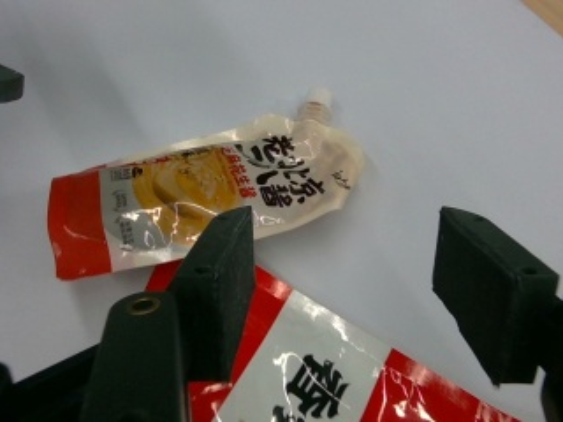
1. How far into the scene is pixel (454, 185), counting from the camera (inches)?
Approximately 9.3 inches.
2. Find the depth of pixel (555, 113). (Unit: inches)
Pixel (555, 113) sits about 10.7 inches away.
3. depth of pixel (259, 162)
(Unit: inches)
Looks like 8.6 inches.
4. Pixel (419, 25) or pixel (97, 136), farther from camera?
Pixel (419, 25), I'd say.
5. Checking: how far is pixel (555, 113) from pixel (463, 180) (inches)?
I'd say 4.3 inches.
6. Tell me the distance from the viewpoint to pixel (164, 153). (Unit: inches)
It's roughly 9.2 inches from the lens.
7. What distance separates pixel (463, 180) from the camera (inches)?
9.4 inches from the camera.
